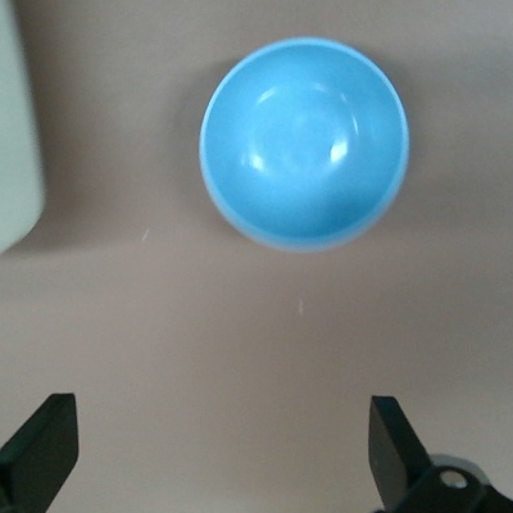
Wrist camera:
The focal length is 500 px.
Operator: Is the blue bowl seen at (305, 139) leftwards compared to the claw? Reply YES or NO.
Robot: NO
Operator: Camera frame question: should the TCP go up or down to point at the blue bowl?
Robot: up
